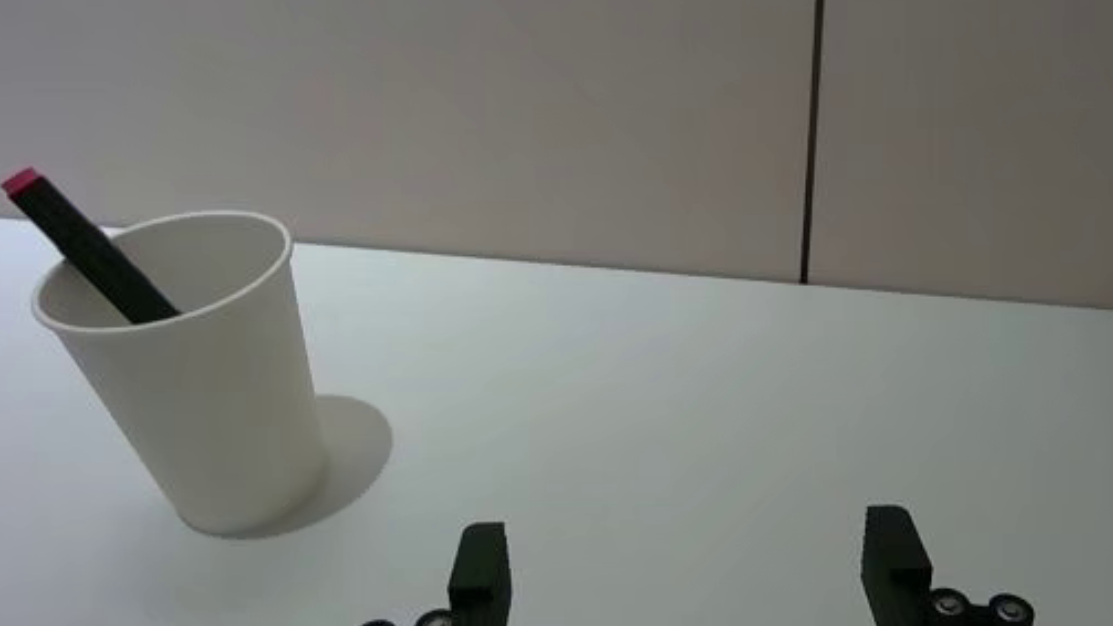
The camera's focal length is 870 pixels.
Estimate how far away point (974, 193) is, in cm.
46.3
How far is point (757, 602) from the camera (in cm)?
33.1
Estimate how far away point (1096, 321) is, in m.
0.472
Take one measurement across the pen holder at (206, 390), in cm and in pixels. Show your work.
Real size ≈ 13.1 cm
Edge pixels: (129, 229), (316, 487)
Apparent size = √((316 - 129)² + (487 - 229)²) = 319 px
